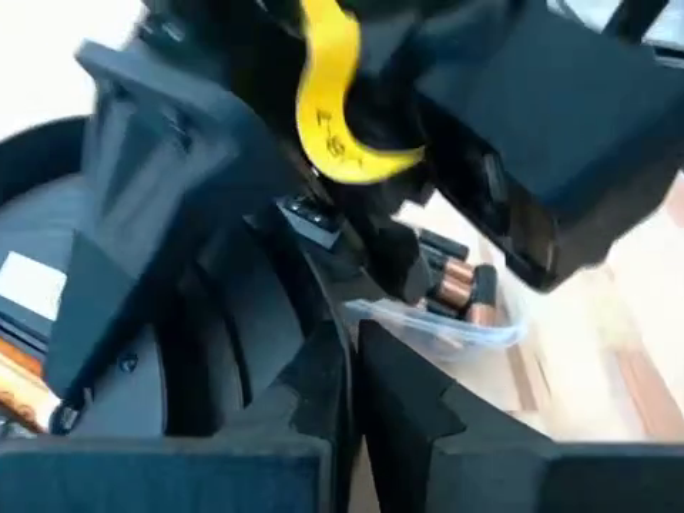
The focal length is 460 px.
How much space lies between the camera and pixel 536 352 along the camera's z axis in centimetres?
27.7

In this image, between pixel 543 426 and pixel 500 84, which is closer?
pixel 500 84

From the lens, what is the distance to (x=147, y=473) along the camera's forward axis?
34 millimetres

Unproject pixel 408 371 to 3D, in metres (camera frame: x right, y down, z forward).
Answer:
(0.011, 0.019, 0.079)

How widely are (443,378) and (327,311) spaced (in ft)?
0.14

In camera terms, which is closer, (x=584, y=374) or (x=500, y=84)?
(x=500, y=84)

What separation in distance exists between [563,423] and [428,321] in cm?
9.6

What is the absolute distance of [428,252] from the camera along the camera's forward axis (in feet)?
0.88

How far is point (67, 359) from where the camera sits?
0.367 feet

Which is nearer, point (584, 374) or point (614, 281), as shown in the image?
point (584, 374)

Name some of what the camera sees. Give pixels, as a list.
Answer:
- copper-toned battery (2,372)

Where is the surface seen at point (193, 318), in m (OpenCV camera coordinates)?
(-0.041, 0.017, 0.125)

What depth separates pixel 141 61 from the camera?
85mm

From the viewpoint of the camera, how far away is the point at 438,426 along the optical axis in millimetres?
61

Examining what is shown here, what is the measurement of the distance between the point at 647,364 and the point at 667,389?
0.054 feet

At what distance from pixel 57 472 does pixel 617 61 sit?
0.10m

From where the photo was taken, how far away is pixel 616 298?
323 mm

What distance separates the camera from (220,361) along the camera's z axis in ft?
0.40
